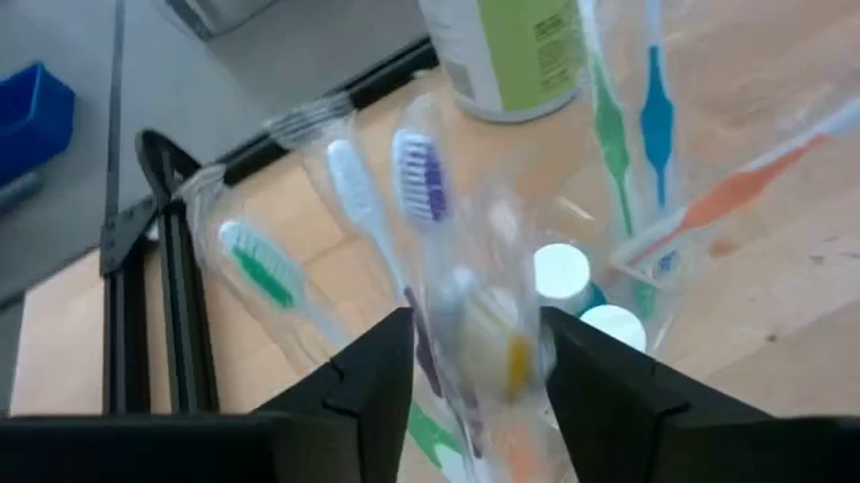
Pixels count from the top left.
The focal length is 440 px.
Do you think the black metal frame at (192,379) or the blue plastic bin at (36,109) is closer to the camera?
the black metal frame
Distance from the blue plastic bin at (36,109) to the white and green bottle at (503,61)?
289.5 centimetres
